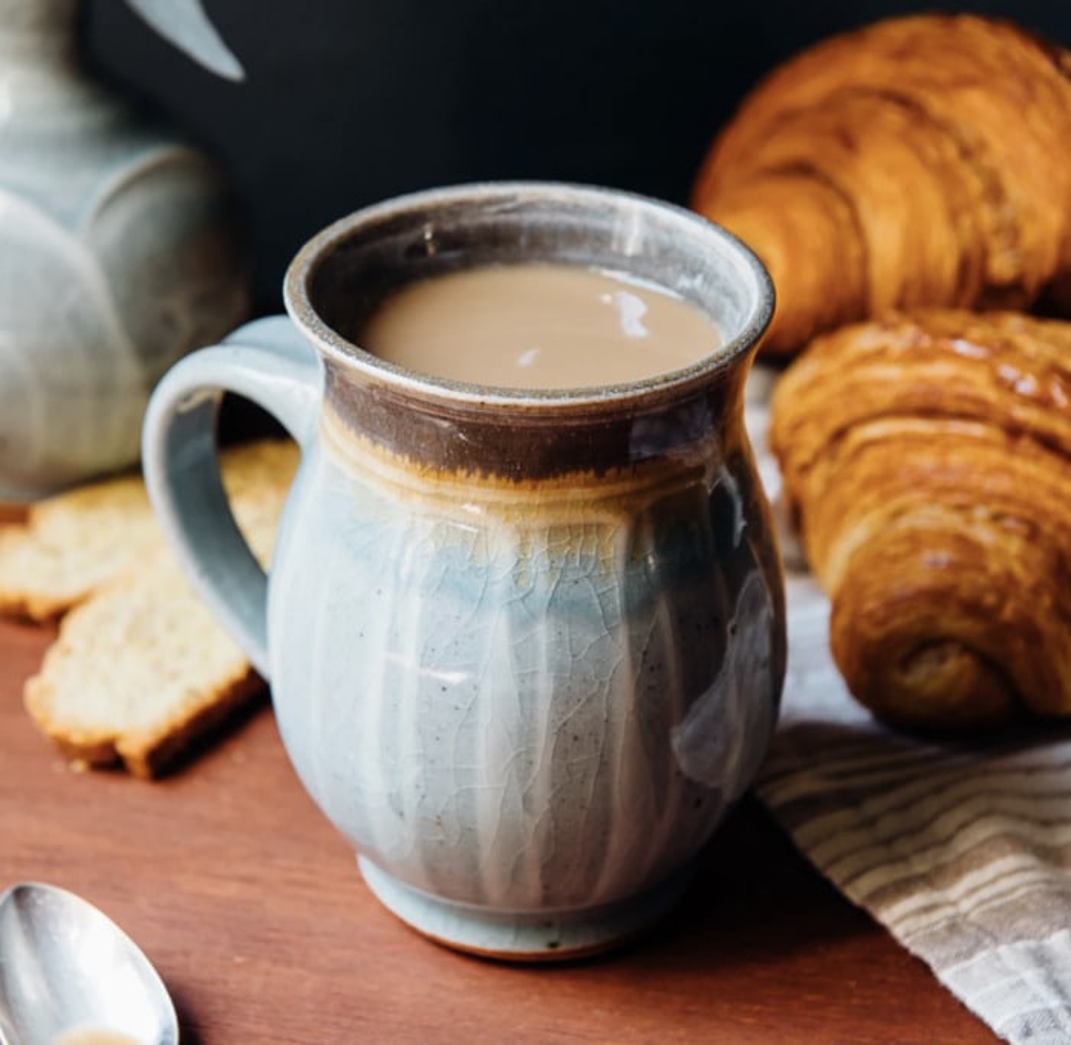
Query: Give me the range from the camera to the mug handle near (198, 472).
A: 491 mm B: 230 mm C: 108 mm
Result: A
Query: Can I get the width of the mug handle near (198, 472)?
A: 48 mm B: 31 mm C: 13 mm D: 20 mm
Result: B
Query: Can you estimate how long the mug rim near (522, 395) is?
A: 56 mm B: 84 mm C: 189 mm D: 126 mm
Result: B
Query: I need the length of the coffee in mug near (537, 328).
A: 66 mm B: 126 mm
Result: A
